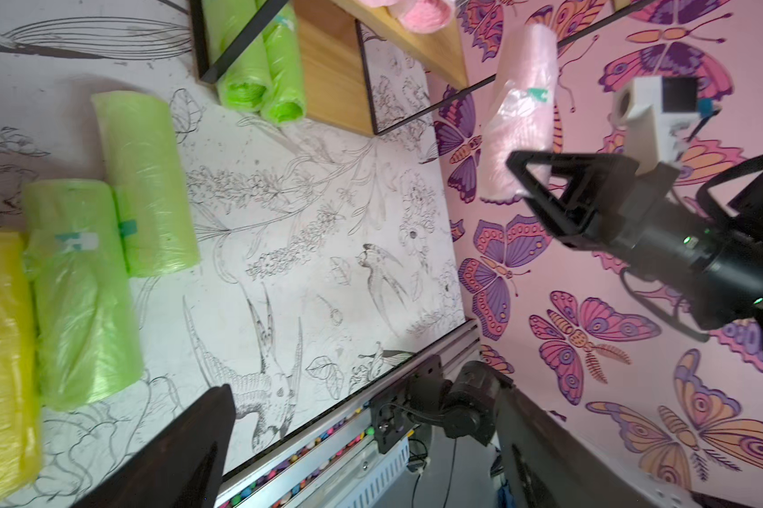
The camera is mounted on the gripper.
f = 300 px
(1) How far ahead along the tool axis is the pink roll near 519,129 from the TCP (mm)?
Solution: The pink roll near 519,129 is 211 millimeters ahead.
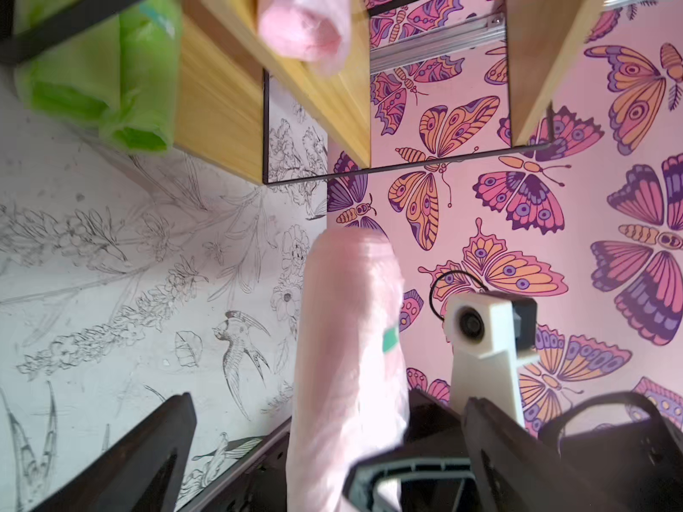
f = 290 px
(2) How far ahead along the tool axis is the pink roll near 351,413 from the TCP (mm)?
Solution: The pink roll near 351,413 is 15 millimeters ahead.
